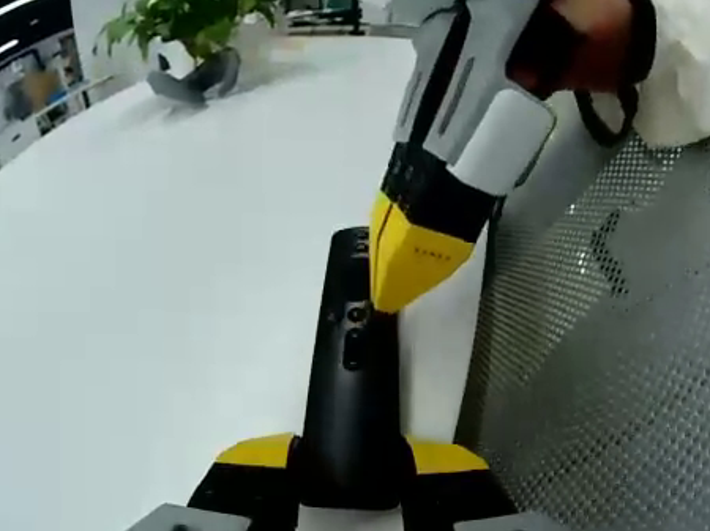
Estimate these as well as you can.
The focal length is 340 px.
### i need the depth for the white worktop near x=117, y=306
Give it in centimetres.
I'd say 17.5 cm.

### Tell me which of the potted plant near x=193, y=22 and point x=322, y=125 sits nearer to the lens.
It looks like point x=322, y=125 is nearer.

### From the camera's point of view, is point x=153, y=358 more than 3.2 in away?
yes

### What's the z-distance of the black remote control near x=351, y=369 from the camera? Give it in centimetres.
The camera is 12.4 cm from the black remote control near x=351, y=369.

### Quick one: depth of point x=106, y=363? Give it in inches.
5.7 in or so.

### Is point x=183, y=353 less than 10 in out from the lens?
yes

